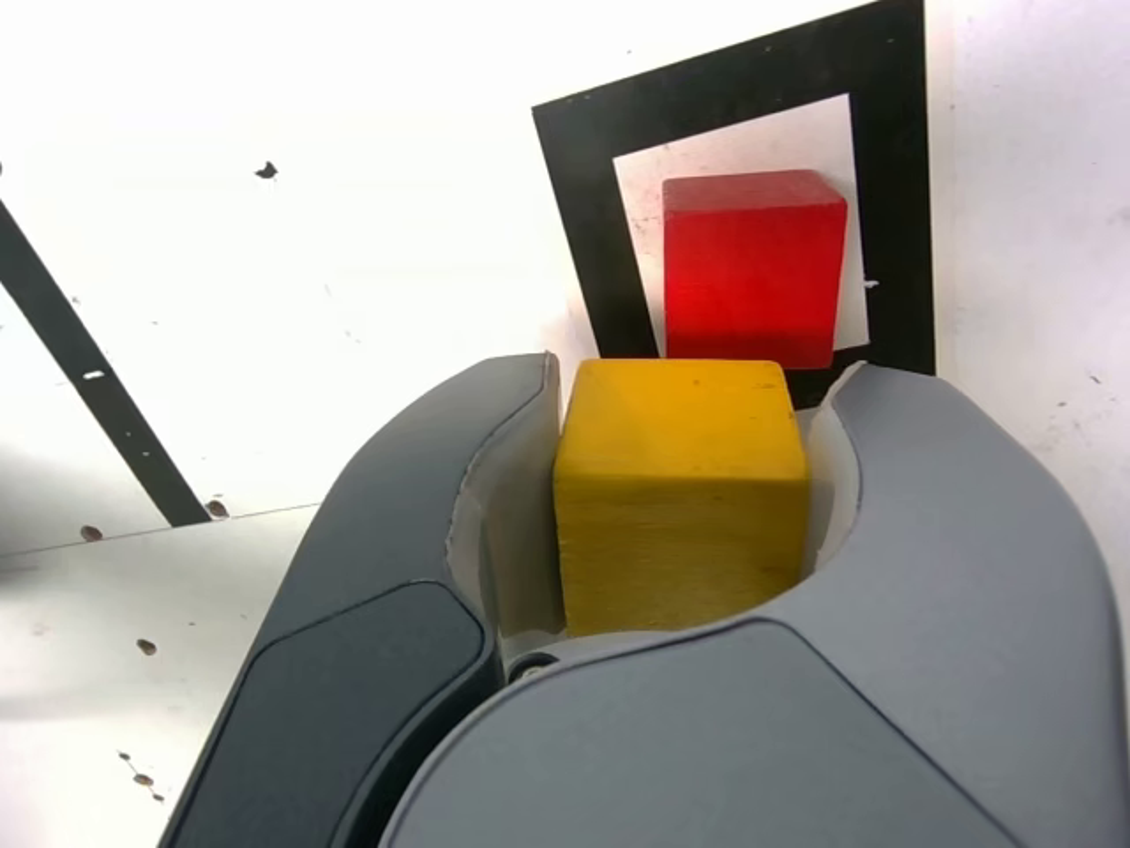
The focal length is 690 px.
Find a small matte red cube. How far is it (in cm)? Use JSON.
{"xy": [751, 239], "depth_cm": 15.2}
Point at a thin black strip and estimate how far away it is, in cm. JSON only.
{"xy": [25, 274], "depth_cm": 22.8}
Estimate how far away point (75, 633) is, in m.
0.322
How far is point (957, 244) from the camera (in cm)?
18.7
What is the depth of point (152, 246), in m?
0.217
